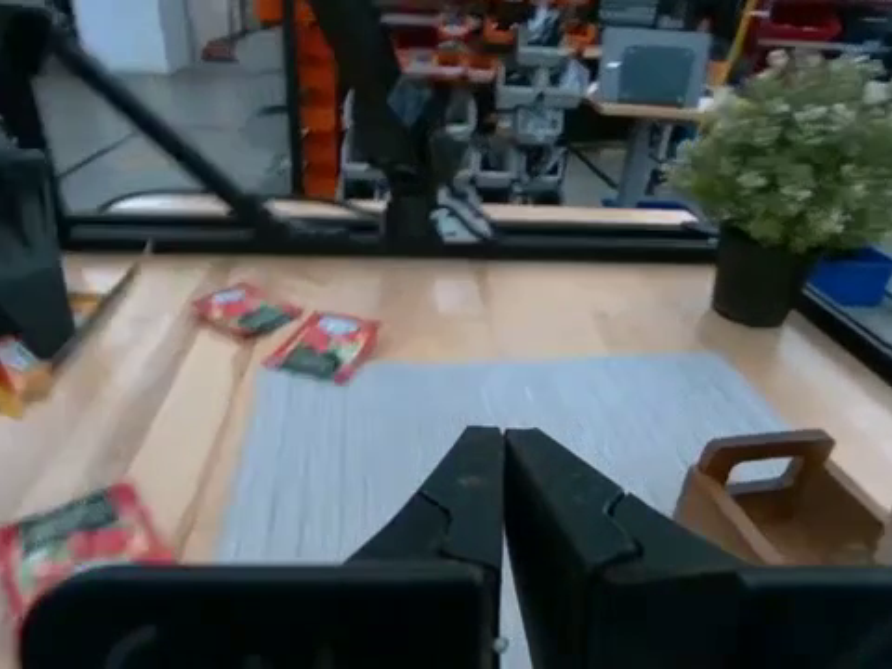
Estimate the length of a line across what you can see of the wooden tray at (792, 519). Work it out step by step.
Physical size ≈ 8.0 cm
Edge pixels: (681, 497), (853, 497)
Size in pixels = 853 - 681 = 172 px
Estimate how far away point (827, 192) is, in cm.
42.5
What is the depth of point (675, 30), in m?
1.944
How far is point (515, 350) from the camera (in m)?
0.478
